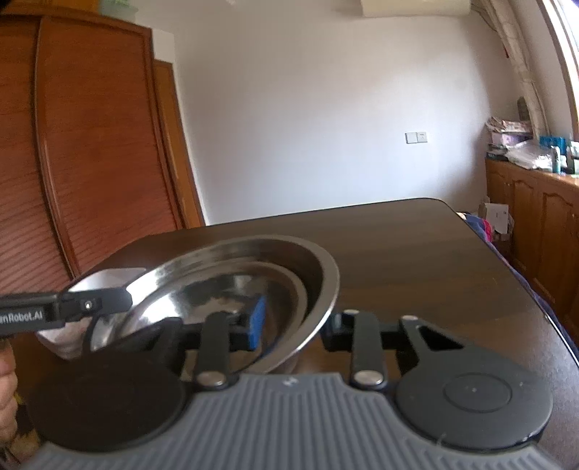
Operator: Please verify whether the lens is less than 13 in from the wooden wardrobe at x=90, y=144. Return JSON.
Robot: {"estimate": false}
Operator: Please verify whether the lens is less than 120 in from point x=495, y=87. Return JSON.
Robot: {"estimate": true}
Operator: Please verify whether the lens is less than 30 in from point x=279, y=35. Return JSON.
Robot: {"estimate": false}
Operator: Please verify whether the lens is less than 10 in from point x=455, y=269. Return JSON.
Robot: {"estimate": true}
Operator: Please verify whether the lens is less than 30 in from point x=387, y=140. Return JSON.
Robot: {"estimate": false}
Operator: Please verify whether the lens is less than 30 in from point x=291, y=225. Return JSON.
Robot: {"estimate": true}
